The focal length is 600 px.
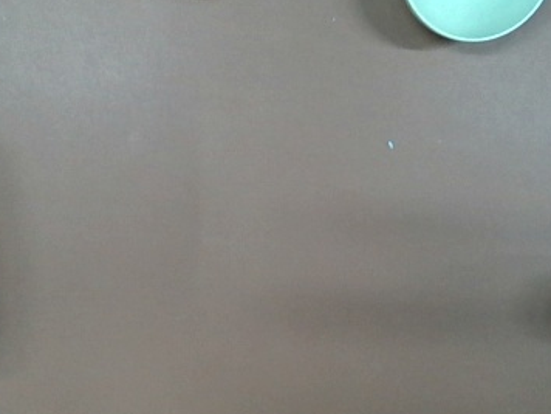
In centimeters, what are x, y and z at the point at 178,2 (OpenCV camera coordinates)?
(-9.4, -19.5, 58.2)

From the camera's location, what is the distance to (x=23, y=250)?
60.4 centimetres

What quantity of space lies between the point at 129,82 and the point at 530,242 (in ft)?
1.439

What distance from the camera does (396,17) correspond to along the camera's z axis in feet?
1.961

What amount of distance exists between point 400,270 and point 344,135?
151 millimetres

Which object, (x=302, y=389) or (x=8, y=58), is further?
(x=302, y=389)

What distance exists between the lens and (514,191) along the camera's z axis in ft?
2.062

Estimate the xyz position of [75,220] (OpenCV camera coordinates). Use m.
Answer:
(-0.207, 0.015, 0.604)

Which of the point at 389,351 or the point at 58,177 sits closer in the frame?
the point at 58,177

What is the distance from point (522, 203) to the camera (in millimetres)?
631

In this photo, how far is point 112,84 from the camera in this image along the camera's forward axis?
0.588 meters

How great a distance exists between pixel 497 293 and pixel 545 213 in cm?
9.5

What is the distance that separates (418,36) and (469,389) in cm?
37.4

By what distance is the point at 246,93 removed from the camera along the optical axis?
598 millimetres

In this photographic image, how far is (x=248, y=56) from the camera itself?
593 mm

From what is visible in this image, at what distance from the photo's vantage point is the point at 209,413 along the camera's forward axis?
2.106 ft

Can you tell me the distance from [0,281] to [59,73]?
8.81 inches

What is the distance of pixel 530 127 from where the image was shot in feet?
2.036

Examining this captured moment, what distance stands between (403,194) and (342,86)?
0.409 ft

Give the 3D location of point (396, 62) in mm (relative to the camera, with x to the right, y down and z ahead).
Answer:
(117, -139, 603)
